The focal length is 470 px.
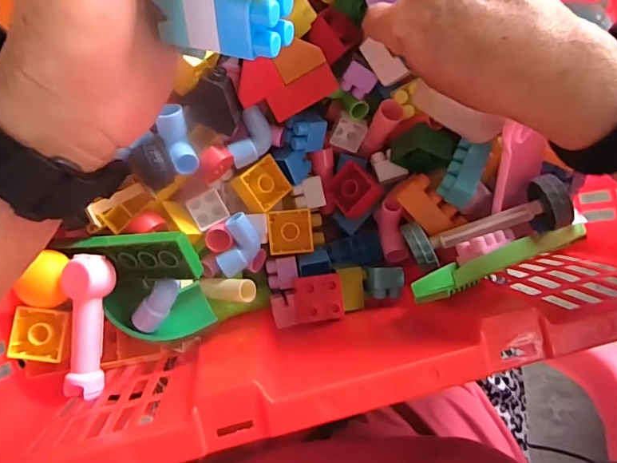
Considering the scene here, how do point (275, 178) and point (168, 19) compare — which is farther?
point (275, 178)

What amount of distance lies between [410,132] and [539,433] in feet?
2.933

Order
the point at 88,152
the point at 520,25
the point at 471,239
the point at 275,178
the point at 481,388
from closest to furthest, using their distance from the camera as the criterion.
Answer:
the point at 88,152 < the point at 520,25 < the point at 471,239 < the point at 275,178 < the point at 481,388

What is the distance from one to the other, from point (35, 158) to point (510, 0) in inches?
8.82

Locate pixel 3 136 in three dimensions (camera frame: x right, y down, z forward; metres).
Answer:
(-0.106, -0.033, 0.161)

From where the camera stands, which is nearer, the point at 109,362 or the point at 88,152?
the point at 88,152

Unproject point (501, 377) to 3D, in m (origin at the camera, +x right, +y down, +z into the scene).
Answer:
(0.192, 0.146, 0.470)

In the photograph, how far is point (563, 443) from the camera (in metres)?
0.942

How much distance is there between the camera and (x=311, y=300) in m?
0.326

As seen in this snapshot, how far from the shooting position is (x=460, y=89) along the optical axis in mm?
246

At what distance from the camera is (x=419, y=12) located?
243mm

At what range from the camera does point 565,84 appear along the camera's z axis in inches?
8.64

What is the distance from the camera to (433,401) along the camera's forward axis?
409 millimetres

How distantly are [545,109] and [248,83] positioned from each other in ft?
0.596

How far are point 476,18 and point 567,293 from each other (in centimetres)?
17.3

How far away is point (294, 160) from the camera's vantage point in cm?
34.5

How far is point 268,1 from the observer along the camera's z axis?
0.172 meters

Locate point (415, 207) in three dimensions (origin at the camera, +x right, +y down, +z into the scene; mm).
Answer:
(77, -17, 340)

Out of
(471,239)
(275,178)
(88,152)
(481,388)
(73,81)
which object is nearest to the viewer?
(73,81)

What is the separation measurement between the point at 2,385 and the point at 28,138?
0.194 m

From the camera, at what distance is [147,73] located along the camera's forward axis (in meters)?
0.192

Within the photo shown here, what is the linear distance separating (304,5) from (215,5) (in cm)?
15.4
